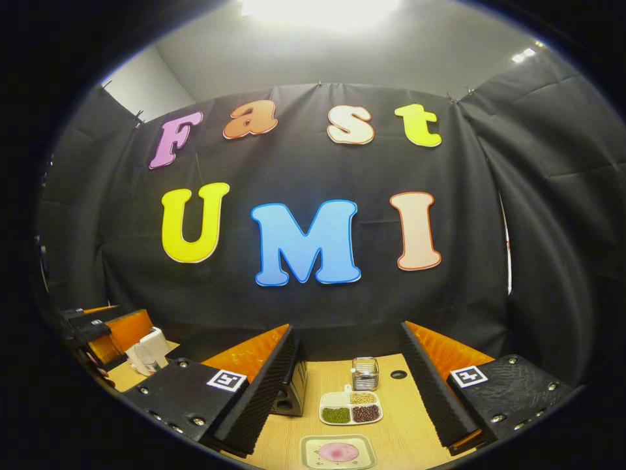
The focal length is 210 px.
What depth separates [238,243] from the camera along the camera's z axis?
683 mm

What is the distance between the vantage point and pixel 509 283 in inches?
20.70

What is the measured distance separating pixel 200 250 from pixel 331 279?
0.482m

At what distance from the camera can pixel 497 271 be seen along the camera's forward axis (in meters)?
0.562

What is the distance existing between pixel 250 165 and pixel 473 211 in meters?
0.871

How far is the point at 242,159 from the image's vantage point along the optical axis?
72.0cm

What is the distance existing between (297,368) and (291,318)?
0.238 meters

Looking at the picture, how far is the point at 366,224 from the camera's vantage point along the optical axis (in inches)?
26.40

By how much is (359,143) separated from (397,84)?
2.029ft

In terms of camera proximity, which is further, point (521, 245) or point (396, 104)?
point (396, 104)

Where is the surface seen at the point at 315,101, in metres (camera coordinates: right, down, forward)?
(-0.014, -0.680, 0.765)

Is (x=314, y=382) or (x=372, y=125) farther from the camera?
(x=372, y=125)

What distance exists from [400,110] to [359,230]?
683 mm

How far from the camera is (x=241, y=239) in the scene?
684 mm

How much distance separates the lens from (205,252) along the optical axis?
68.2 cm

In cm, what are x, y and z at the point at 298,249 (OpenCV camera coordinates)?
(-4.5, 5.0, 66.6)

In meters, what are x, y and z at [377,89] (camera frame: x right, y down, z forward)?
(0.284, -0.839, 0.777)

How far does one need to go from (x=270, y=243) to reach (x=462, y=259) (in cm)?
69.2

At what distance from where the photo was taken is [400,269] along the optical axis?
647 millimetres

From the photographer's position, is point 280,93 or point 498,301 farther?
point 280,93

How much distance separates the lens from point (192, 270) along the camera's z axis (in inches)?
26.68
